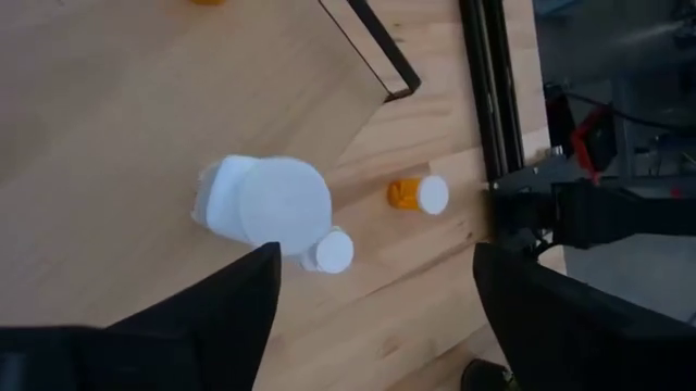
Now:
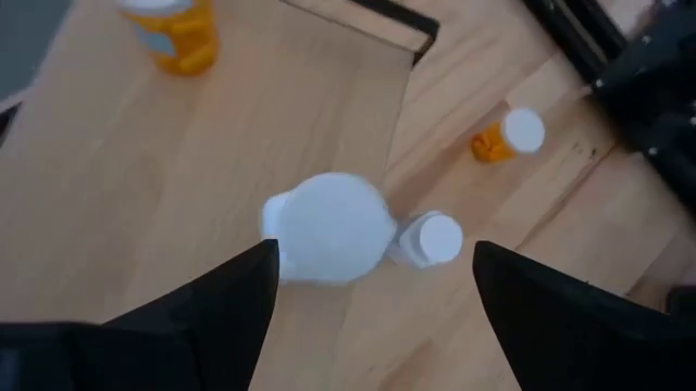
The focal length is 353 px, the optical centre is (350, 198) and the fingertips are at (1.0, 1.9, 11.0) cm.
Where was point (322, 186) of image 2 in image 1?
[291, 169]
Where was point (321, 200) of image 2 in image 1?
[286, 182]
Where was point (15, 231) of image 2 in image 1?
out of view
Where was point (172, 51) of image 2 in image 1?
out of view
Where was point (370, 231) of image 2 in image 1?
[313, 225]
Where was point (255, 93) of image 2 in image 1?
[245, 52]
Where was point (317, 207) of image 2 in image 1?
[280, 186]
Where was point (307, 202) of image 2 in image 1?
[274, 178]
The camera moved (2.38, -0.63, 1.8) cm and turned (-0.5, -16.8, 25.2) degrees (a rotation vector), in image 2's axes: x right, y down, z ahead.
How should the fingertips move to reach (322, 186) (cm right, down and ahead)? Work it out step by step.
In image 1: (291, 169)
Lens distortion: small
With the camera's turn undone = (291, 169) rotated by (0.5, 16.8, -25.2) degrees = (385, 172)
Shift in x = 385 - 322 = 63 px
Pixels from centre = 385 - 350 = 35 px
Depth = (focal length × move right - pixels from centre × move ahead) / shift = (353 × 2.38 - 35 × 1.8) / 63 = (840.14 - 63) / 63 = 777.14 / 63 = 12.3 cm
Right of the camera = (x - centre x) × depth / focal length = (322 - 350) × 12.3 / 353 = -1.0 cm
Down from the camera = (y - centre y) × depth / focal length = (186 - 198) × 12.3 / 353 = -0.4 cm
Offset = (right, down, depth) - fingertips = (-1.0, -0.4, 12.3) - (1.0, 1.9, 11.0) = (-2.0, -2.3, 1.3) cm
Is that point where the fingertips would close? no
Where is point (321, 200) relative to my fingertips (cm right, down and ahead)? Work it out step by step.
In image 1: (286, 182)
Lens distortion: small
With the camera's turn undone = (286, 182) rotated by (0.5, 16.8, -25.2) degrees = (386, 185)
Shift in x = 386 - 321 = 65 px
Pixels from centre = 386 - 350 = 36 px
Depth = (focal length × move right - pixels from centre × move ahead) / shift = (353 × 2.38 - 36 × 1.8) / 65 = (840.14 - 64.8) / 65 = 775.34 / 65 = 11.9 cm
Right of the camera = (x - centre x) × depth / focal length = (321 - 350) × 11.9 / 353 = -1.0 cm
Down from the camera = (y - centre y) × depth / focal length = (200 - 198) × 11.9 / 353 = 0.1 cm
Offset = (right, down, depth) - fingertips = (-1.0, 0.1, 11.9) - (1.0, 1.9, 11.0) = (-2.0, -1.8, 0.9) cm
Is that point where the fingertips would close? no
